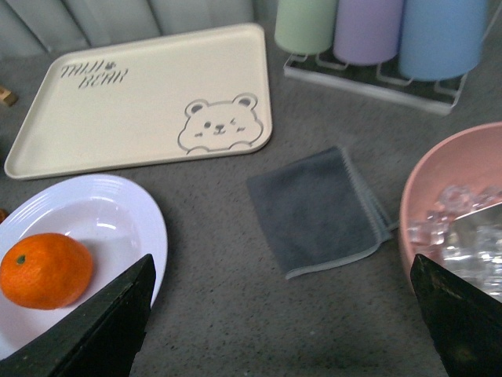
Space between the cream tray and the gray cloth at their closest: 3.6 cm
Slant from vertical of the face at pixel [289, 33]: 7°
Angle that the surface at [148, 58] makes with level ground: 1°
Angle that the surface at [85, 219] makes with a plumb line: 52°
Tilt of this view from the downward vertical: 33°
